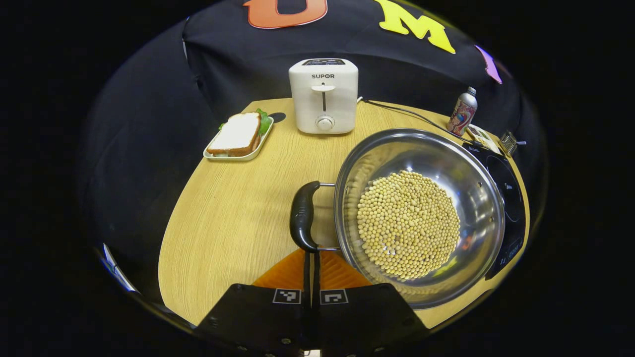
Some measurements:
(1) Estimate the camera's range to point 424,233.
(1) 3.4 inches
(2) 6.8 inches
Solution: (2)
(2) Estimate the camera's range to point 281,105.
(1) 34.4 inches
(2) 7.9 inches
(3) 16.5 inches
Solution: (3)
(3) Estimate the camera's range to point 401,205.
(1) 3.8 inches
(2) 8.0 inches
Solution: (2)
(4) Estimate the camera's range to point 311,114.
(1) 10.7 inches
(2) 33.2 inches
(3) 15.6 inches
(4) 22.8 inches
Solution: (1)
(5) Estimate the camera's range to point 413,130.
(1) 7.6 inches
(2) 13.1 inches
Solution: (1)
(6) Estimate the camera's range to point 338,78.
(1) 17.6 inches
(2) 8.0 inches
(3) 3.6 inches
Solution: (2)
